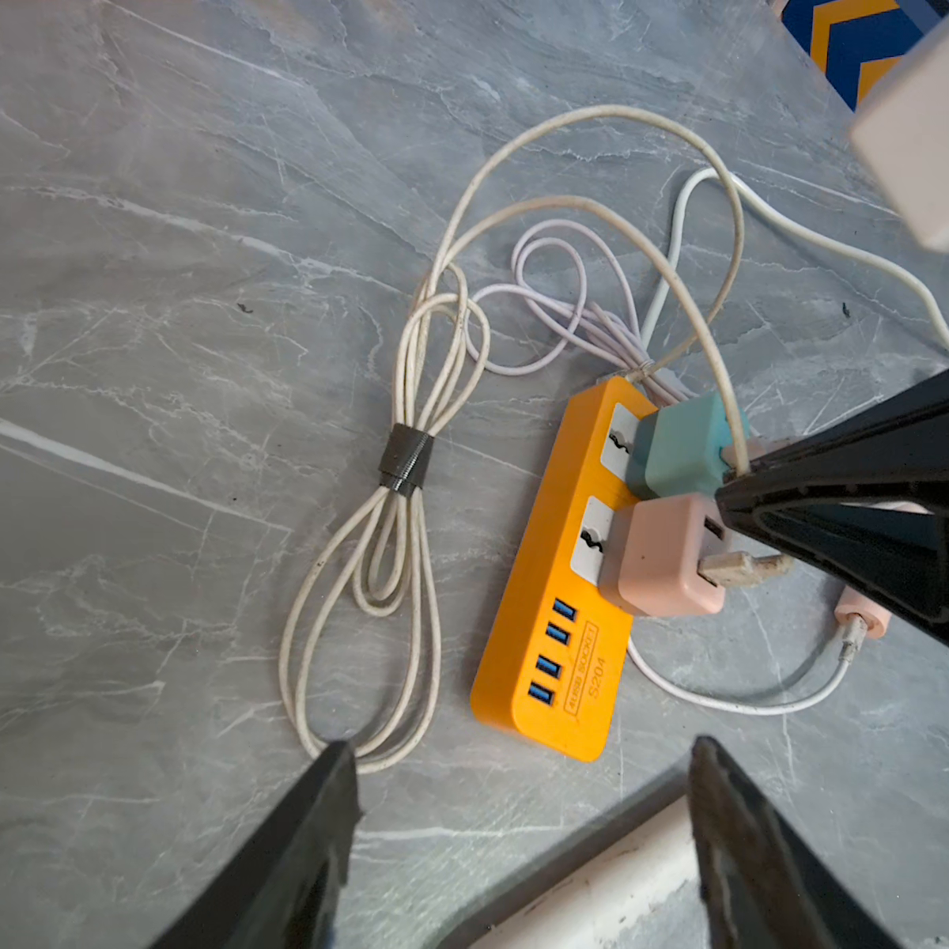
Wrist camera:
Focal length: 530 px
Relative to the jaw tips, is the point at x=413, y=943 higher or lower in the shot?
In the shot, the point at x=413, y=943 appears lower than the jaw tips.
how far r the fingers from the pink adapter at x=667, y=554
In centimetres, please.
The gap from the gripper tips to the pink adapter at x=667, y=554 is around 12.8 centimetres.
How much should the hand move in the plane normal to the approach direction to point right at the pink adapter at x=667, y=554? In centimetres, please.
The alignment correction needed for the pink adapter at x=667, y=554 in the end effector's frame is 5.6 centimetres right and 3.6 centimetres down.
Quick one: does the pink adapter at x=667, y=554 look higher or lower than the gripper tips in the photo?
In the photo, the pink adapter at x=667, y=554 appears higher than the gripper tips.
